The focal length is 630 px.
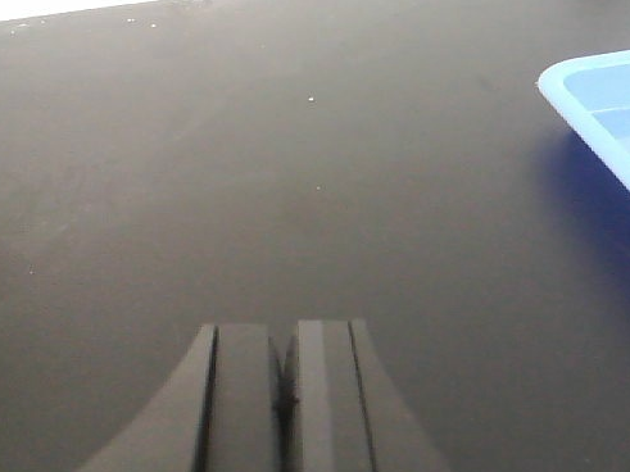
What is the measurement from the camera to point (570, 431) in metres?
0.242

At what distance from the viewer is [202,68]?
54.4 centimetres

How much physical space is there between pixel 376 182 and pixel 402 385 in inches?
5.72

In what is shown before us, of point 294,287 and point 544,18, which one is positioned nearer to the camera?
point 294,287

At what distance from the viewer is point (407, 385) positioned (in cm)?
26.7

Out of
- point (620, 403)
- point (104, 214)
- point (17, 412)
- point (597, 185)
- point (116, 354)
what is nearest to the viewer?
point (620, 403)

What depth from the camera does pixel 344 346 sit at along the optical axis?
10.2 cm

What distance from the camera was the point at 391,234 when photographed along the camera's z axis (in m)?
0.342

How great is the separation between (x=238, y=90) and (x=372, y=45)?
128 millimetres

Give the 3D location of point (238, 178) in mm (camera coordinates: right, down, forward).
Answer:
(-49, -36, 400)

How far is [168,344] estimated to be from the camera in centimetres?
29.5

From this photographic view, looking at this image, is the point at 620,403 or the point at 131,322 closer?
the point at 620,403

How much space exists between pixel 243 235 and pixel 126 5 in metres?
0.462

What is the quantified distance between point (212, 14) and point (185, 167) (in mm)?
292

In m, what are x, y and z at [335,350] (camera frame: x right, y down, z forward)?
(0.003, 0.018, 0.101)

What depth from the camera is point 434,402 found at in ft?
0.844

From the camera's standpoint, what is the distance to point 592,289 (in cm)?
29.6

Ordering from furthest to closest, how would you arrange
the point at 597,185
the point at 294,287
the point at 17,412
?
the point at 597,185 > the point at 294,287 > the point at 17,412

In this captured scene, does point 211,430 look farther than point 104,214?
No

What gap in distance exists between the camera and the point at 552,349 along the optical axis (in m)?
0.272

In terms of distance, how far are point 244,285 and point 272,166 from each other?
112mm

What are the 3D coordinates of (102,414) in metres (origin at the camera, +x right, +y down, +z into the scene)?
(-0.090, 0.075, 0.268)

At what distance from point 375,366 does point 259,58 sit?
486 millimetres
